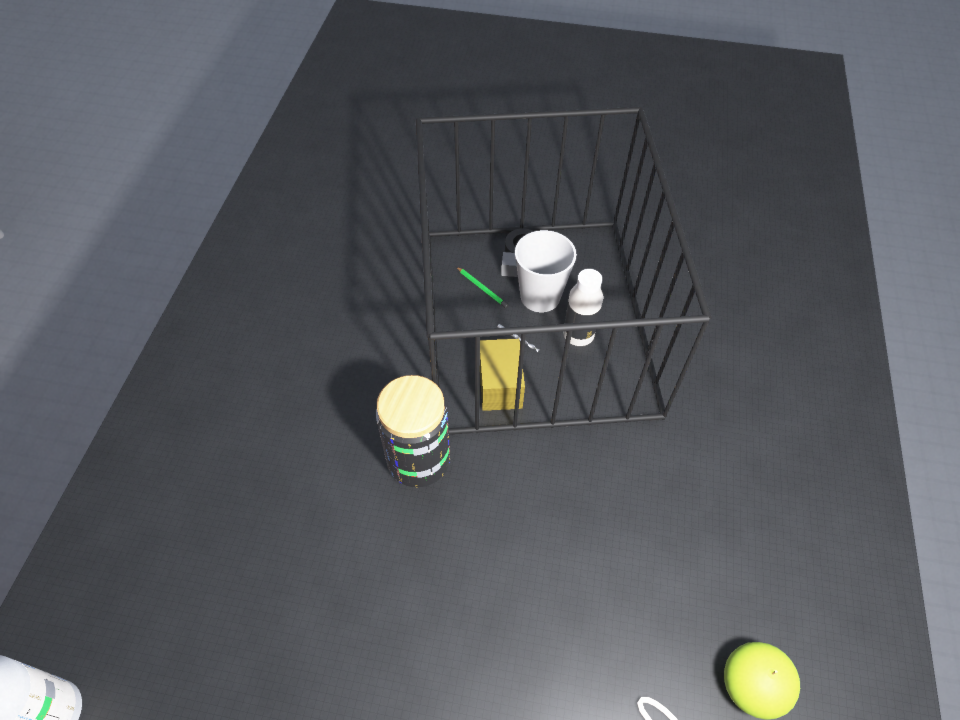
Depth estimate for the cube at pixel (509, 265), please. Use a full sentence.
Relative to the camera, the cube at pixel (509, 265) sits at a depth of 1.042 m.
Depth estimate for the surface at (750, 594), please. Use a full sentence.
Relative to the camera, the surface at (750, 594) sits at a depth of 0.805 m.
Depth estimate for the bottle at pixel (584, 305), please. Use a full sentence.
Relative to the camera, the bottle at pixel (584, 305) sits at a depth of 0.921 m.
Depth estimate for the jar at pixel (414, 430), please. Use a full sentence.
Relative to the camera, the jar at pixel (414, 430) sits at a depth of 0.759 m.
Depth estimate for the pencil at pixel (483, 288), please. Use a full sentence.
Relative to the camera, the pencil at pixel (483, 288) sits at a depth of 1.041 m.
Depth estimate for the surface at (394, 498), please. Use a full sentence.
Relative to the camera, the surface at (394, 498) sits at a depth of 0.866 m.
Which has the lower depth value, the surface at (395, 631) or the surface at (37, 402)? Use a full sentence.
Of the surface at (395, 631) and the surface at (37, 402), the one in front from the camera's view is the surface at (395, 631).
